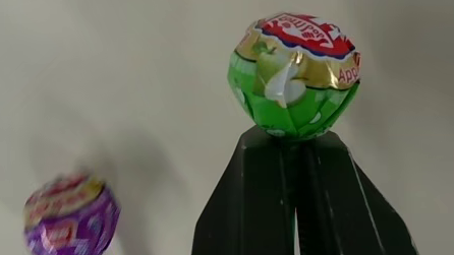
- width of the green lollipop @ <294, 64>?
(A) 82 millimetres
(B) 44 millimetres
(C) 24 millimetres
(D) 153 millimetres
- C
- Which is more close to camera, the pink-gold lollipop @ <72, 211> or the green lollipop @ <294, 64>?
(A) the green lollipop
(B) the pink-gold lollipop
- A
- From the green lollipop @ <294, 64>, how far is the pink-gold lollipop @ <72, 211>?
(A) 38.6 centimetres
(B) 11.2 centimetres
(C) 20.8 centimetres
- B
